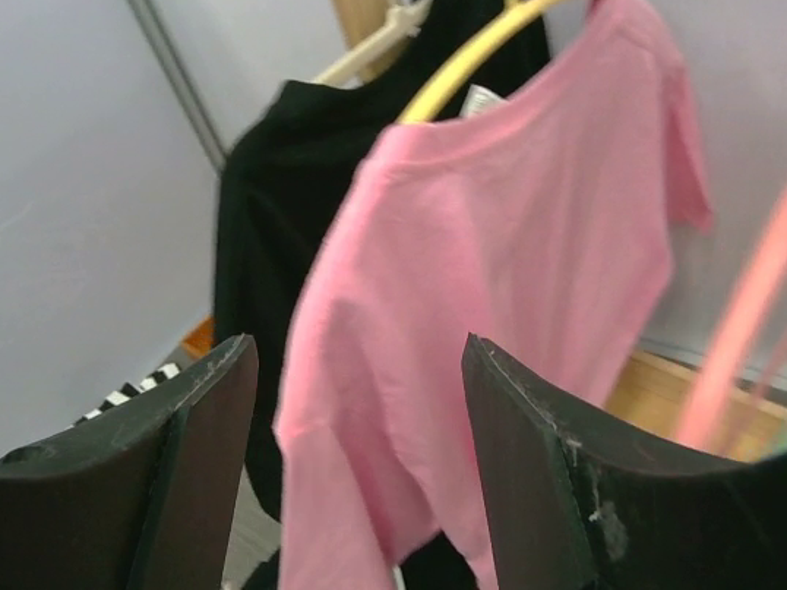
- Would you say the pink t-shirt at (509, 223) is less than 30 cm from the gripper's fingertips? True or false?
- true
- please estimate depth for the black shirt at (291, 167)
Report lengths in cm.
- approx. 30.7 cm
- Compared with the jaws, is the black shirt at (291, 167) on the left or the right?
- left
